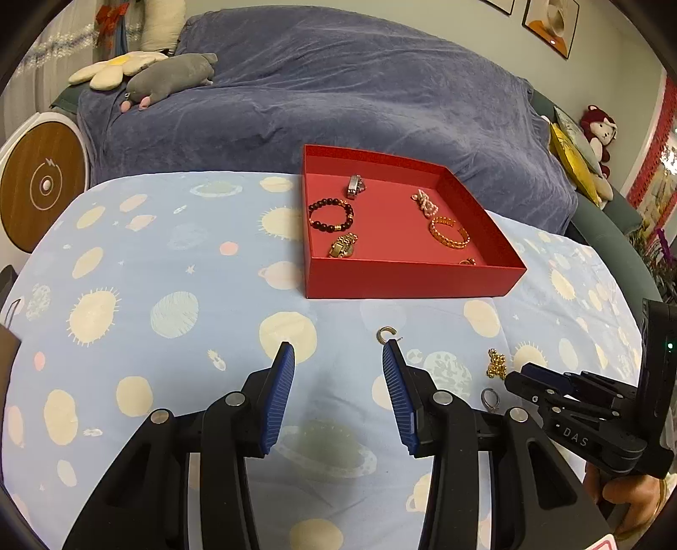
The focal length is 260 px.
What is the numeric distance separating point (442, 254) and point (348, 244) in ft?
0.410

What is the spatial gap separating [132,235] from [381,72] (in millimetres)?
1164

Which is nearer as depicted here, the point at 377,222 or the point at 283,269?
the point at 283,269

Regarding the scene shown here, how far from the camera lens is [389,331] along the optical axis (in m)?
0.222

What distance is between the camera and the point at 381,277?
218mm

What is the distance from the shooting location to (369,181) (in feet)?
1.292

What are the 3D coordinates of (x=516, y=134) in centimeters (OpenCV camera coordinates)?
(91.6, -77.6, 96.2)

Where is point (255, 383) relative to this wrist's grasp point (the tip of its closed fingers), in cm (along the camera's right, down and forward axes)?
(-3.1, 0.2, -4.1)

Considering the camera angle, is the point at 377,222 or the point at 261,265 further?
the point at 377,222

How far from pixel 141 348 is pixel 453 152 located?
95.6 centimetres

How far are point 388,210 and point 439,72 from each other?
3.800 feet

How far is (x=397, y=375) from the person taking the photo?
0.315 feet

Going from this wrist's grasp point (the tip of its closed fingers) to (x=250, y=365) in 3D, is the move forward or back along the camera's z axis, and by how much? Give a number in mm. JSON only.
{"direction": "forward", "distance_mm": 49}

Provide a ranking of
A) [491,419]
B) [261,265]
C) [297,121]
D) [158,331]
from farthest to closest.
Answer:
[297,121], [261,265], [158,331], [491,419]

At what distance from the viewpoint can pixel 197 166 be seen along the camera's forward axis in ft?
2.357

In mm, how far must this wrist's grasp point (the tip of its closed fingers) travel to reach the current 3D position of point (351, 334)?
84

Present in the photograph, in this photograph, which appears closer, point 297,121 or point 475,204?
point 475,204

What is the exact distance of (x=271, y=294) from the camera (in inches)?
8.84

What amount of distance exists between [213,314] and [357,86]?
1117 millimetres

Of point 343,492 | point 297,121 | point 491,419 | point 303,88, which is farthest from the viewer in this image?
point 303,88

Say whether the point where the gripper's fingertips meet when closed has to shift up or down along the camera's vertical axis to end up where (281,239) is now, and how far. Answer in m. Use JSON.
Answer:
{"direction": "up", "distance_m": 0.083}

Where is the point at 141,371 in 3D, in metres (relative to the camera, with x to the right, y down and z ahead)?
(-0.154, 0.068, 0.152)

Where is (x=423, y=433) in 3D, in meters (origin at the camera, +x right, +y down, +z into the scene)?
(0.025, 0.045, 0.068)

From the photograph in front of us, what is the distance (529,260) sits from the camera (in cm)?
34.7

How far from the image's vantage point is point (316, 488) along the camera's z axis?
5.15 inches

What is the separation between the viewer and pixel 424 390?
84 mm

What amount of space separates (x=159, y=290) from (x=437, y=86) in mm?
1335
